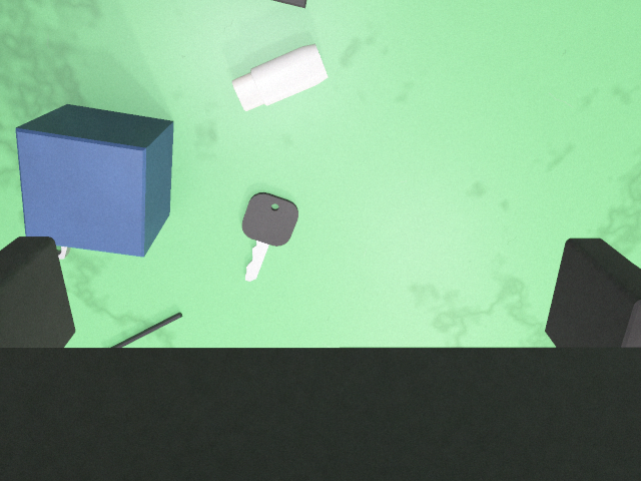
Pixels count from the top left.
Question: Report the distance the hex key at pixel (148,330) lies ahead of the fingertips along the gripper's heading. Use m. Roughly is fine. Just the number.
Answer: 0.15

Question: Report the distance the plug lies ahead of the fingertips along the gripper's heading. Use m. Roughly is fine. Just the number.
Answer: 0.14

Question: Report the distance the key at pixel (267,226) lies ahead of the fingertips along the gripper's heading. Use m. Roughly is fine. Just the number.
Answer: 0.15

Question: Report the distance the block at pixel (95,178) lies ahead of the fingertips along the gripper's heading. Use m. Roughly is fine. Just the number.
Answer: 0.10

Question: Report the distance the spot at (137,206) lies ahead of the fingertips along the gripper's heading. Use m. Roughly is fine. Just the number.
Answer: 0.10

Question: Report the distance the spot at (191,301) lies ahead of the fingertips along the gripper's heading. Use m. Roughly is fine. Just the number.
Answer: 0.15

Question: Looking down the gripper's axis, how far ahead of the tips is the spot at (229,289) in m? Roughly is fine. Just the number.
Answer: 0.15

